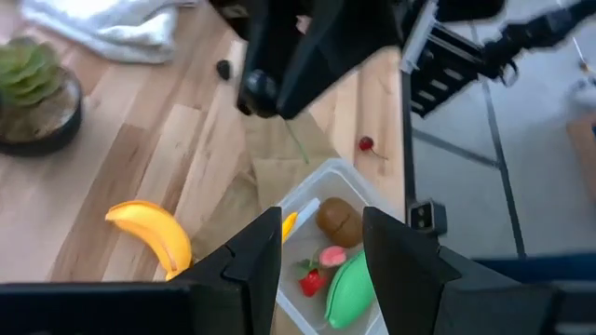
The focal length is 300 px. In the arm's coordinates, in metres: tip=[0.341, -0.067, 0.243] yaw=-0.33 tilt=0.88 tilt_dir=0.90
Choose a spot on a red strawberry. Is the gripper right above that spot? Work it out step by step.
Red strawberry: at (313, 282)
Going straight down, the gripper lands at: (221, 288)
Offset right in the picture ≈ 0.096 m
Offset up in the picture ≈ 0.007 m
Picture right, in the arm's axes = (cos(yaw), sin(yaw)) = (cos(-0.33), sin(-0.33)) = (0.946, -0.324)
Picture up, in the arm's axes = (-sin(yaw), cos(yaw)) = (0.324, 0.946)
Move = offset right · picture right + offset up · picture up = 0.096 · (0.946, -0.324) + 0.007 · (0.324, 0.946) = (0.093, -0.024) m
Target = tip + move = (0.341, -0.067) + (0.093, -0.024) = (0.434, -0.091) m
Length of the move = √(0.093² + (-0.024)²) = 0.096 m
Lined up (within 0.02 m)? 0.096 ≥ 0.02, so no
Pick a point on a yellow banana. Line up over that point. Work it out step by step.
Yellow banana: at (140, 217)
Going straight down, the gripper lands at: (221, 288)
Offset right in the picture ≈ -0.090 m
Offset up in the picture ≈ 0.060 m
Picture right, in the arm's axes = (cos(yaw), sin(yaw)) = (cos(-0.33), sin(-0.33)) = (0.946, -0.324)
Picture up, in the arm's axes = (-sin(yaw), cos(yaw)) = (0.324, 0.946)
Move = offset right · picture right + offset up · picture up = -0.090 · (0.946, -0.324) + 0.060 · (0.324, 0.946) = (-0.066, 0.086) m
Target = tip + move = (0.341, -0.067) + (-0.066, 0.086) = (0.275, 0.019) m
Length of the move = √((-0.066)² + 0.086²) = 0.108 m
Lined up before the move (within 0.02 m)? 0.108 ≥ 0.02, so no
